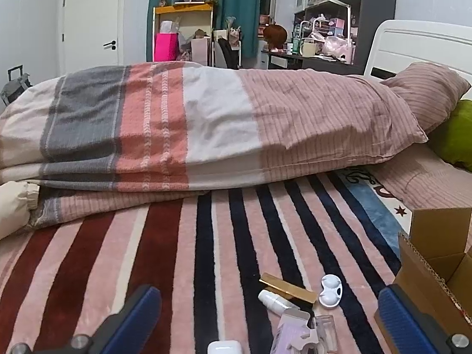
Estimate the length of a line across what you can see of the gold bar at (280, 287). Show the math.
True size ≈ 9.0 cm
Edges: (260, 279), (316, 302)
Size in pixels = √((316 - 260)² + (302 - 279)²) = 61 px
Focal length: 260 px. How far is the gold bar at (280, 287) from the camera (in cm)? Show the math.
Depth = focal length · true size / size in pixels = 260 · 9.0 / 61 = 38.4 cm
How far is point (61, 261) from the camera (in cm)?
35.1
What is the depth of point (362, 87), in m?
0.608
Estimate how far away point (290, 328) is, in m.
0.297
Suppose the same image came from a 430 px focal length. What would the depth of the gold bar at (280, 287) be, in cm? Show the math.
Depth = focal length · true size / size in pixels = 430 · 9.0 / 61 = 63.4 cm
